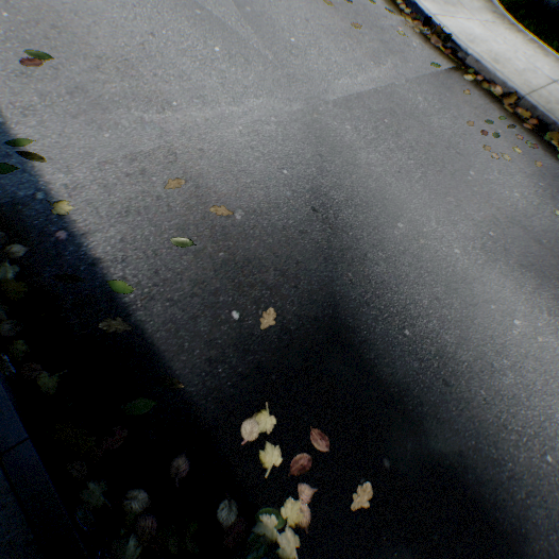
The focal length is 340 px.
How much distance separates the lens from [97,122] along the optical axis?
9.98 feet

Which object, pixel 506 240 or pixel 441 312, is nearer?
pixel 441 312

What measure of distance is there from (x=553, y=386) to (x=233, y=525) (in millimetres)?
2959

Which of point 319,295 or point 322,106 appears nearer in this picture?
point 319,295

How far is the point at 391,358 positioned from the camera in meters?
2.70

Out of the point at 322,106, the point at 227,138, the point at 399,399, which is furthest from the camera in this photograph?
the point at 322,106

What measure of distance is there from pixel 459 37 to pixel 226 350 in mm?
7055

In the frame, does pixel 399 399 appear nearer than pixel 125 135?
Yes

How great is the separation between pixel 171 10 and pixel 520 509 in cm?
615

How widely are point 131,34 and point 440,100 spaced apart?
4.28 meters

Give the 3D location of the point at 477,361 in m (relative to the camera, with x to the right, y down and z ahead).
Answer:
(1.71, 0.71, 2.92)

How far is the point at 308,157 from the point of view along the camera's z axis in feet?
11.9

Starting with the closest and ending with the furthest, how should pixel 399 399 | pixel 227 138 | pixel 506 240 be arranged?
pixel 399 399 → pixel 227 138 → pixel 506 240

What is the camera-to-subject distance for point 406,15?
6393 millimetres

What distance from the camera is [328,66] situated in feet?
15.3

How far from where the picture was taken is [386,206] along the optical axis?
3.58 metres

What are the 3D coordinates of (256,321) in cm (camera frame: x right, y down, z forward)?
(-17, 31, 254)

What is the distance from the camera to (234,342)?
2410mm

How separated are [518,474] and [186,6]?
6086mm

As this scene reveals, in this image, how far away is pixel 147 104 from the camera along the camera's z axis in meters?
3.33

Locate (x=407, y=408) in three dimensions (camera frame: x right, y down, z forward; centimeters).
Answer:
(95, 97, 253)

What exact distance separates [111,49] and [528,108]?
626 centimetres

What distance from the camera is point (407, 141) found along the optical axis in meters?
4.30
